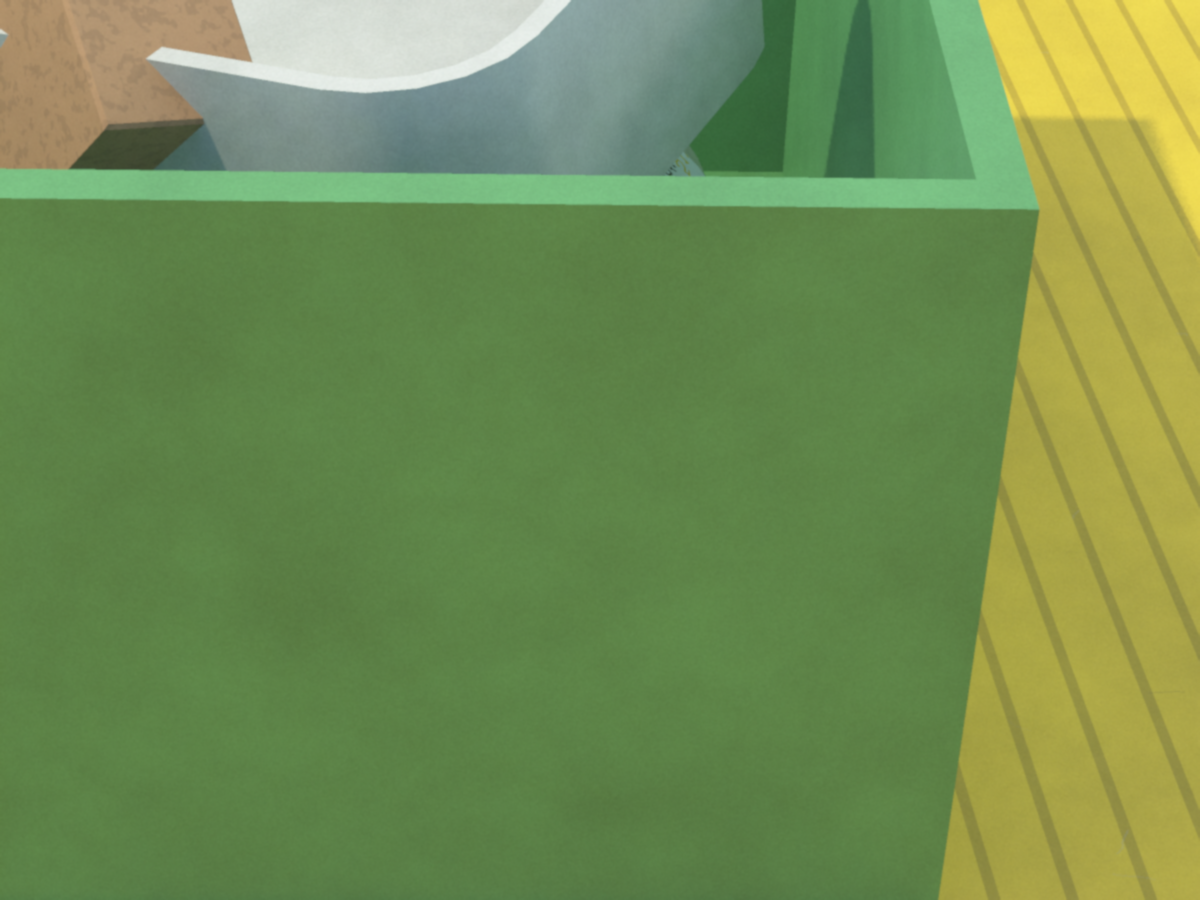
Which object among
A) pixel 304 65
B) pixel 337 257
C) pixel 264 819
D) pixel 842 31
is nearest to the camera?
pixel 337 257

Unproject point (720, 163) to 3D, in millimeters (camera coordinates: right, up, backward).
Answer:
(35, 84, -786)

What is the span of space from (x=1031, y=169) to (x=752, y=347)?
349 mm

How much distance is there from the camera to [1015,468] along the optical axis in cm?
68.0

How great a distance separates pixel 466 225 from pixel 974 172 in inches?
3.48

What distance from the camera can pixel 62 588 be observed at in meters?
0.50

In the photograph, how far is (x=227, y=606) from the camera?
504 millimetres

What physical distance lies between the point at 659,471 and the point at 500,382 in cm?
3.5

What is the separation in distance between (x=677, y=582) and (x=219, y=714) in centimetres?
9.4

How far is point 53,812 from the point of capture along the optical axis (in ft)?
1.75

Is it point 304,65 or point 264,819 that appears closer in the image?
point 264,819

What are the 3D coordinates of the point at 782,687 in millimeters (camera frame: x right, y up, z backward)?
(35, -46, -520)

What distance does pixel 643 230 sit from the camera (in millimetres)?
456

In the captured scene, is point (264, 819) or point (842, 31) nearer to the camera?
point (264, 819)

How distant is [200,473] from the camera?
1.592 feet

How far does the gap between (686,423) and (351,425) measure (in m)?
0.06

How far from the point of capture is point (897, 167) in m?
0.56

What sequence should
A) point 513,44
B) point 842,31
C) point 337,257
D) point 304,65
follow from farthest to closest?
point 842,31
point 304,65
point 513,44
point 337,257

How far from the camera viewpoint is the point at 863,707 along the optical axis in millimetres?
523

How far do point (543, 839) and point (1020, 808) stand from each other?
0.11 m

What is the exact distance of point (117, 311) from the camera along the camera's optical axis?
0.46m

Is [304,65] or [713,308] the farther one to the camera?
[304,65]

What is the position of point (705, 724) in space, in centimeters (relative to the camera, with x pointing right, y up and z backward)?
(2.1, -5.4, -52.5)
